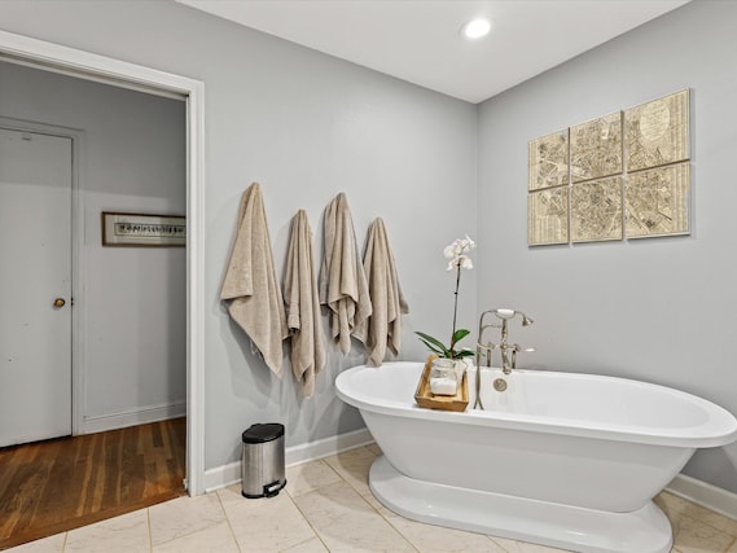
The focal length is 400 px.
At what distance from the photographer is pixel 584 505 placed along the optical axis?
5.57ft

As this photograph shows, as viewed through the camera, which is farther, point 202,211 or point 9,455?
point 9,455

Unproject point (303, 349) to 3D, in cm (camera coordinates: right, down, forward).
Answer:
(-35, 39, 217)

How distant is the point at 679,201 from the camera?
2.05 metres

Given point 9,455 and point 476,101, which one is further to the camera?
point 476,101

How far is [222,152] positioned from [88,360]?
1837mm

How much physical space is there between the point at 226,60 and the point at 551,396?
252cm

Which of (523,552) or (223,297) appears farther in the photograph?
(223,297)

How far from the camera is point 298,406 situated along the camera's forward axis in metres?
2.37

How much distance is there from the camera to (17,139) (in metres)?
2.52

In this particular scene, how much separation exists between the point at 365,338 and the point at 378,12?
1.79 meters

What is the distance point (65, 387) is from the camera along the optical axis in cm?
268

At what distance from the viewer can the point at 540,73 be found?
8.80 feet

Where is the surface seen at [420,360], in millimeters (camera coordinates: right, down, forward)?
(366, 601, 2882)

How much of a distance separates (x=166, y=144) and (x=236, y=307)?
1796 mm

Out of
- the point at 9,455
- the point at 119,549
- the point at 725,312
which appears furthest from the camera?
the point at 9,455

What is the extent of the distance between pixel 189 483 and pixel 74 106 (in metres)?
2.56

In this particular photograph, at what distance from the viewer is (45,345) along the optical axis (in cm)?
262

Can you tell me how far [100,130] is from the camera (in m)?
2.80

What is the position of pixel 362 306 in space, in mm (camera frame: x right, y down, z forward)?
(-41, 178, 2406)

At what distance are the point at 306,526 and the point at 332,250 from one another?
1389mm

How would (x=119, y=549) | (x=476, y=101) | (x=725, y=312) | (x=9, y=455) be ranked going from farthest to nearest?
(x=476, y=101), (x=9, y=455), (x=725, y=312), (x=119, y=549)

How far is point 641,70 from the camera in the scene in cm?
220
